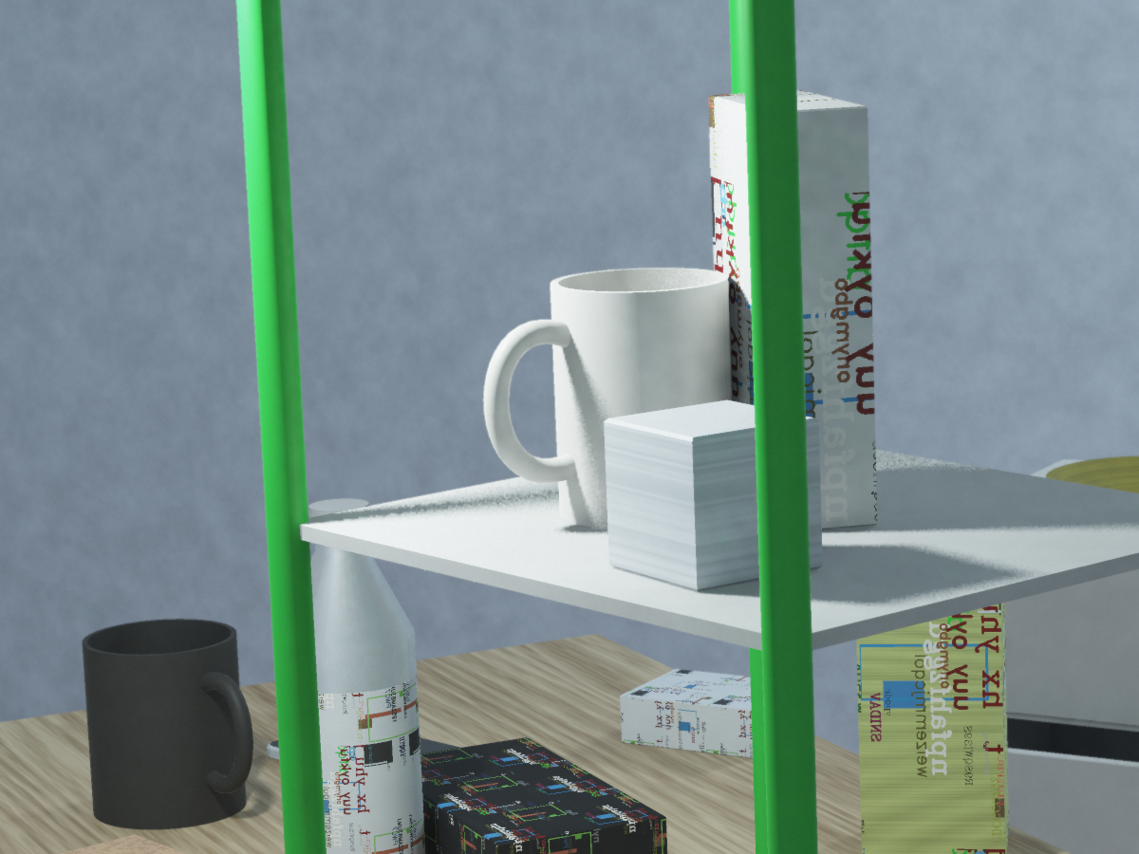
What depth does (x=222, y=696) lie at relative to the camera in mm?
1938

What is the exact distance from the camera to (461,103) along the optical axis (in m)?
4.947

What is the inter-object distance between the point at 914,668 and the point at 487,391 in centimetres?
49.5

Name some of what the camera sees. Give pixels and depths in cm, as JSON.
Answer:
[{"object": "box", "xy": [690, 714], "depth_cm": 204.3}]

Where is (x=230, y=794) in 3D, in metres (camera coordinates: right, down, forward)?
(-0.193, 0.209, 1.950)

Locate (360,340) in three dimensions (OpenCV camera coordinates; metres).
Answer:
(-0.312, -0.129, 5.109)

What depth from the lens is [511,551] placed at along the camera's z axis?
1337 mm

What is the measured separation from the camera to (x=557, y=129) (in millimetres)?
4873

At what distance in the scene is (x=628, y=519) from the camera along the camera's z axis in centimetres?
128.6

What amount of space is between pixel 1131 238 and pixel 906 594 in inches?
129.74

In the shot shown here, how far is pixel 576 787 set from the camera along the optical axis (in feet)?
5.805

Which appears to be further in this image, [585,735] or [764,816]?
[585,735]

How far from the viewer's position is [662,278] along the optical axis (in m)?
1.418

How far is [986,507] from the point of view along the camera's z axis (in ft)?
4.544

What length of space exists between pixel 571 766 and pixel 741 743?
0.242m

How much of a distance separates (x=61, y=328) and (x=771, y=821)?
4.306 metres

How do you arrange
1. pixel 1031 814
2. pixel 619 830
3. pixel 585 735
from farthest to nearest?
pixel 1031 814 → pixel 585 735 → pixel 619 830

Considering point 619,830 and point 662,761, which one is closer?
point 619,830
